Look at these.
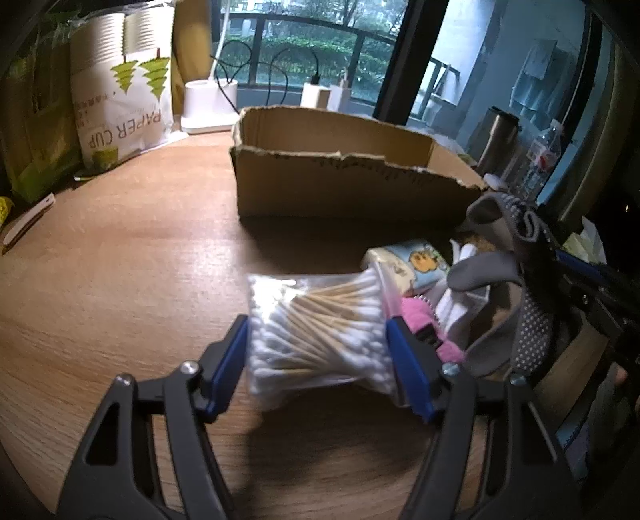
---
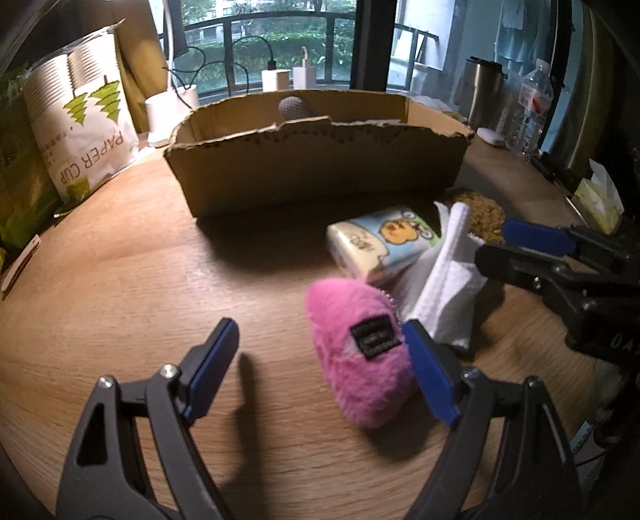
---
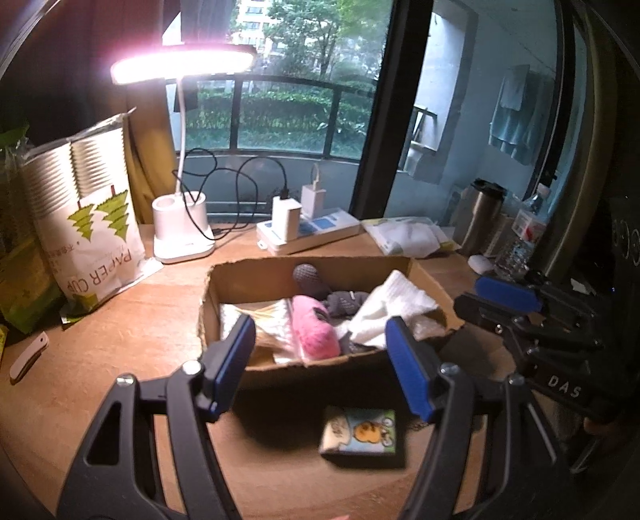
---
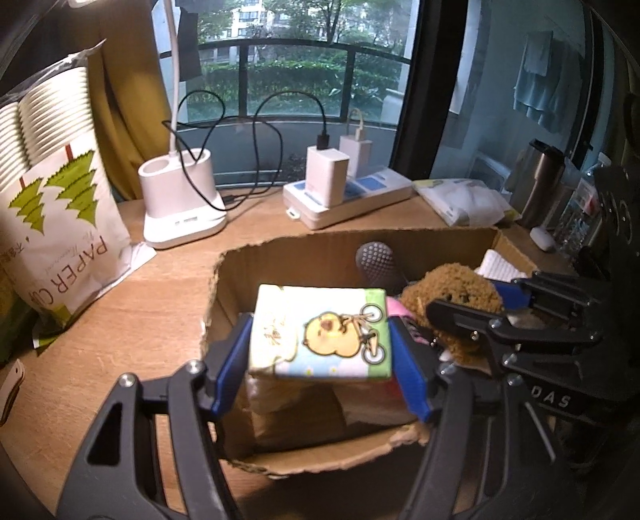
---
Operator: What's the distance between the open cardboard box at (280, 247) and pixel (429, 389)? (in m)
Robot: 0.121 metres
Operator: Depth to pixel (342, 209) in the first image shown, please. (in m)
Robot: 0.216 metres
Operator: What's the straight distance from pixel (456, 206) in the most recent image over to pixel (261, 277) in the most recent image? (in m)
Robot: 0.290 metres
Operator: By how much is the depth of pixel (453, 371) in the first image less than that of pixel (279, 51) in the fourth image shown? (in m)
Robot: 0.223 metres
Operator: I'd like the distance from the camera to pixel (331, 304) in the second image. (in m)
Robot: 0.107 metres
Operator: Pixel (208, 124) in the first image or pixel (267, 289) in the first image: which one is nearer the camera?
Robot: Pixel (267, 289) in the first image
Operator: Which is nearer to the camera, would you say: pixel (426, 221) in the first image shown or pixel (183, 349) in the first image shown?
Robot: Pixel (183, 349) in the first image shown
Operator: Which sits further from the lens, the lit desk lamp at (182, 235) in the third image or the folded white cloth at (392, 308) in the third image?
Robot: The lit desk lamp
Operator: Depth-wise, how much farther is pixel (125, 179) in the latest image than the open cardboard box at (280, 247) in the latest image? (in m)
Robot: 0.095 metres
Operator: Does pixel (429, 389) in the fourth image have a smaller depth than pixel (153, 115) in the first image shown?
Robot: Yes
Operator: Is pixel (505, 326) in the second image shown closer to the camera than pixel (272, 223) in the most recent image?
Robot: Yes
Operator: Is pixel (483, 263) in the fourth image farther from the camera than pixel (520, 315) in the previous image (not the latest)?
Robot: Yes
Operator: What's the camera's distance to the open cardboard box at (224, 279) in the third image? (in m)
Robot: 0.259 metres
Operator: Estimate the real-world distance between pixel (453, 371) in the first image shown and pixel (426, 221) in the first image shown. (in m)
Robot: 0.206 metres
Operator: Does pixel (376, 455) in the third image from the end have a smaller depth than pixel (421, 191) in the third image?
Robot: Yes
